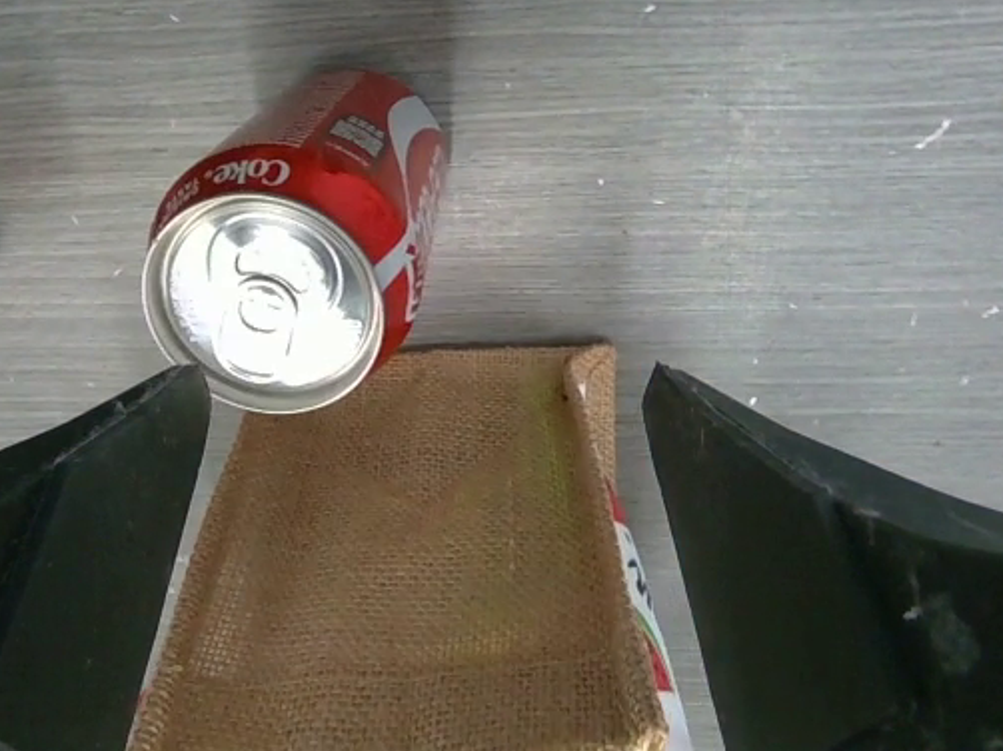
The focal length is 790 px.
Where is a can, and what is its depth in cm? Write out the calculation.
Location: (292, 240)
Opposite edges: (224, 143), (395, 348)
Size in pixels = √((395 - 224)² + (348 - 143)²) = 267 px
Actual size ≈ 6.0 cm
Distance from the camera = focal length · actual size / size in pixels = 790 · 6.0 / 267 = 17.8 cm
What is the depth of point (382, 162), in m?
0.185
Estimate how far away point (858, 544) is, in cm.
7.2
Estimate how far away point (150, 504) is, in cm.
12.1
